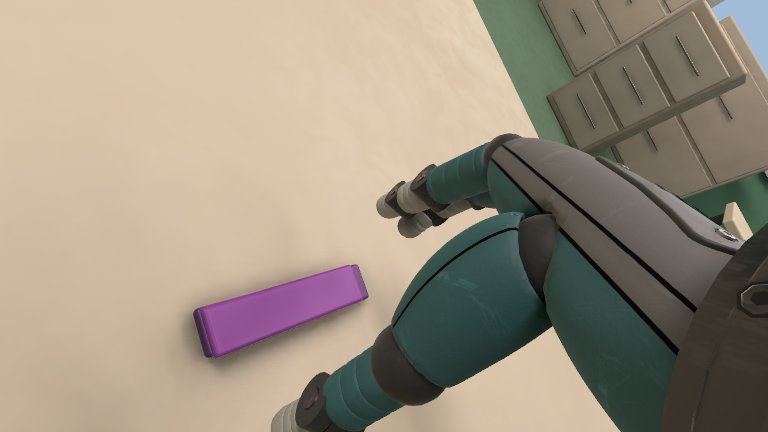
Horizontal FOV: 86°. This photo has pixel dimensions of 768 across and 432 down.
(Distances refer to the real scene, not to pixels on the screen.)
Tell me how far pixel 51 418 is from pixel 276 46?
21.4 centimetres

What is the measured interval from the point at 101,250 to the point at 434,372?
13.3 cm

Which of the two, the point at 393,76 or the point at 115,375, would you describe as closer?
the point at 115,375

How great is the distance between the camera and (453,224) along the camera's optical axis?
12.31 inches

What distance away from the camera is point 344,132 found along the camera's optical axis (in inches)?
10.52

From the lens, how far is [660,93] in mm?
2785

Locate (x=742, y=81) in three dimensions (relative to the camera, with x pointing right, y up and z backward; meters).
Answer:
(2.395, 0.899, -2.737)

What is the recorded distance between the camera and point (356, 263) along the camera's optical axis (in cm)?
23.1

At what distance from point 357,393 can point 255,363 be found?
0.094 m

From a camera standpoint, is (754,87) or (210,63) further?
(754,87)

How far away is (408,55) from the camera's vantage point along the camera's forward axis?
1.202ft

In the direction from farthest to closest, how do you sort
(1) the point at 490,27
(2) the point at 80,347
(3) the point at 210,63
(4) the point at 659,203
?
(1) the point at 490,27, (3) the point at 210,63, (2) the point at 80,347, (4) the point at 659,203

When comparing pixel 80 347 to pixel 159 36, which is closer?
pixel 80 347

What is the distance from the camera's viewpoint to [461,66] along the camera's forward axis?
43.7 cm

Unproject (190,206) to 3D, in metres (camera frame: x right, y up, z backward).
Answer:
(-0.084, 0.004, -0.179)

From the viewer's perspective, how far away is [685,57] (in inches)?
105.14

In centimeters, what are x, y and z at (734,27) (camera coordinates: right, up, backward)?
(290.9, 156.4, -340.0)

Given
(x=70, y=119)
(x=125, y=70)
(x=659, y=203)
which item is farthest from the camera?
(x=125, y=70)

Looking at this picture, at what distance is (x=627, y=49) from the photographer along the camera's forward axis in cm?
288.3

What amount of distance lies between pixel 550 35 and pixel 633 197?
16.049 ft

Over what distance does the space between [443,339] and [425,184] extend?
0.250 feet

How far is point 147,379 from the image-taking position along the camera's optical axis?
14.5 centimetres

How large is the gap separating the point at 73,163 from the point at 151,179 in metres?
0.027
